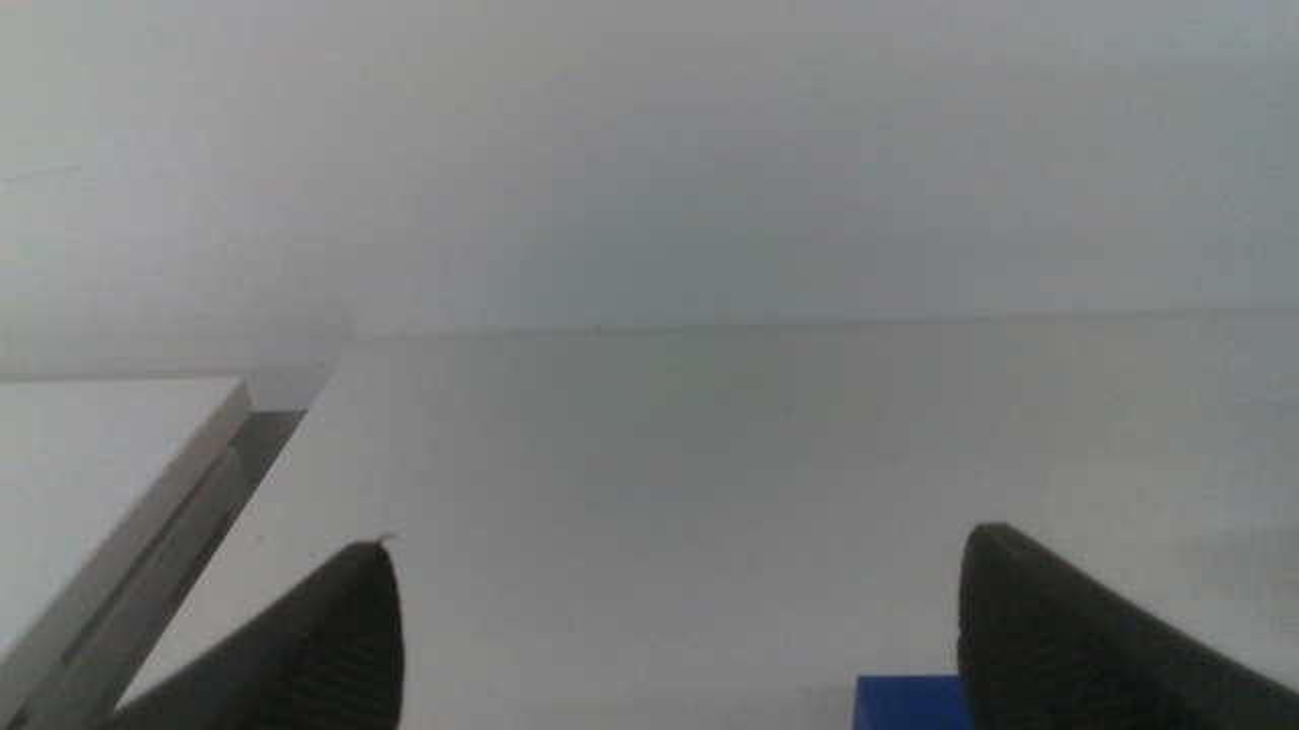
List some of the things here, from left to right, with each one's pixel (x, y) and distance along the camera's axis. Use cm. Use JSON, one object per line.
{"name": "white table", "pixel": [92, 473], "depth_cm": 49.4}
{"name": "white table", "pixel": [705, 528], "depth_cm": 43.7}

